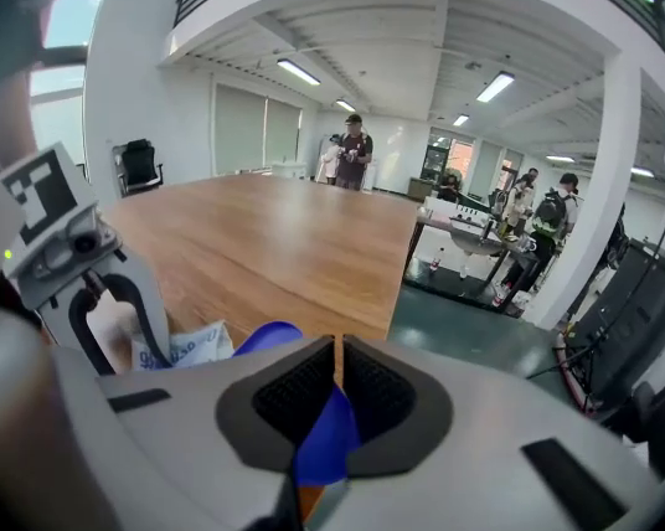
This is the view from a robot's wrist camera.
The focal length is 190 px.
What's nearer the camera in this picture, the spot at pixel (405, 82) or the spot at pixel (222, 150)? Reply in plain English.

When the spot at pixel (405, 82) and the spot at pixel (222, 150) are compared by distance to the camera, the closer is the spot at pixel (405, 82).

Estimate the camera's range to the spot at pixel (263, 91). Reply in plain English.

The camera depth at the spot at pixel (263, 91) is 3.51 meters.

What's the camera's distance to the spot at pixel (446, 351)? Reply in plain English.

The range from the camera to the spot at pixel (446, 351) is 1.05 meters.

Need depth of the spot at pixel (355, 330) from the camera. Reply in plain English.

The z-distance from the camera to the spot at pixel (355, 330) is 0.21 meters.

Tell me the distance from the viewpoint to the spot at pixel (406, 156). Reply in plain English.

From where the picture was taken, the spot at pixel (406, 156) is about 5.30 meters away.

